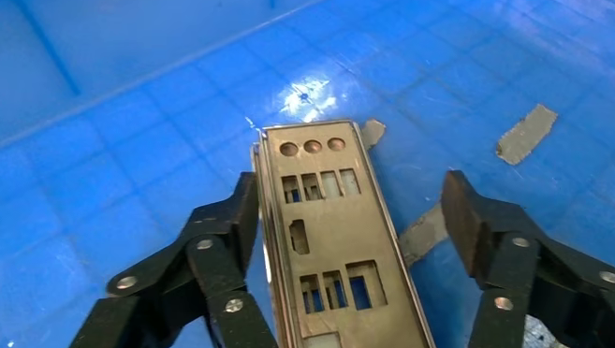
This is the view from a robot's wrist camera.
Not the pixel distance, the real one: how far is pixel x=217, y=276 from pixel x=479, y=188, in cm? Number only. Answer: 13.0
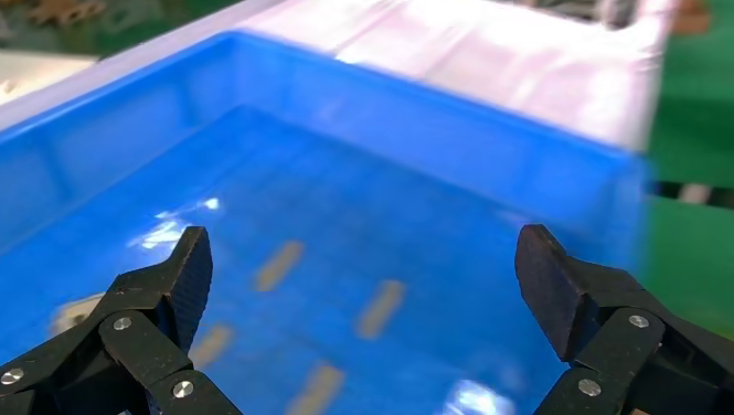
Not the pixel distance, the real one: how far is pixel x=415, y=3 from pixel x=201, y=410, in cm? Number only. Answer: 68.1
